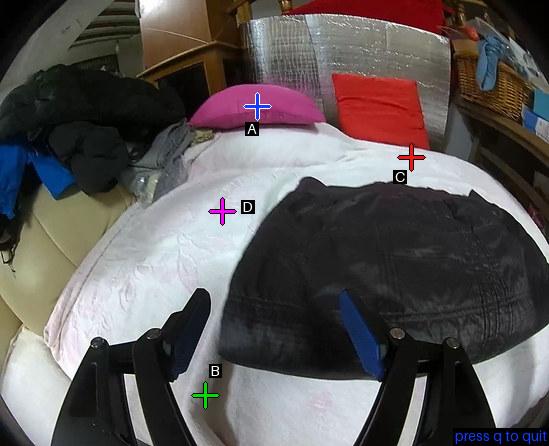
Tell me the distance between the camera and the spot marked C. about 53.6 centimetres
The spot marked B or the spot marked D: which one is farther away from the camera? the spot marked D
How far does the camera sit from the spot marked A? about 51.9 centimetres
